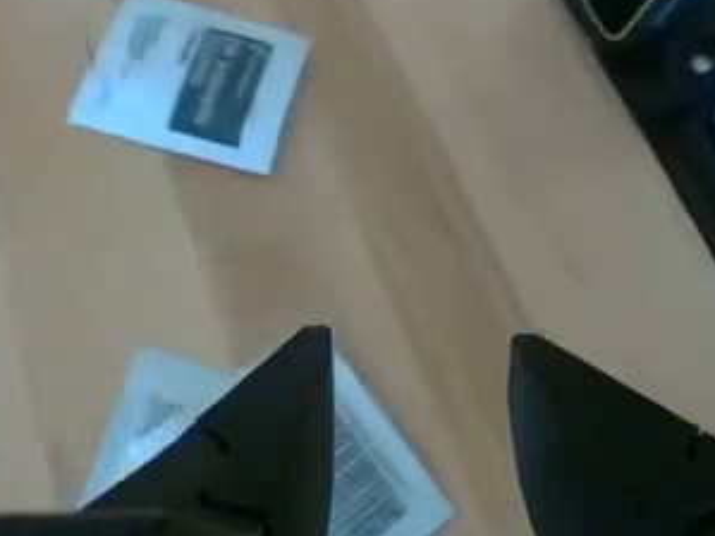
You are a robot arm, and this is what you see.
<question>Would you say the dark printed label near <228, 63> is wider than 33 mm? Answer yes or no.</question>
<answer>No</answer>
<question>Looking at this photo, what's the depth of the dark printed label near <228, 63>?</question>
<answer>Approximately 8.8 in</answer>
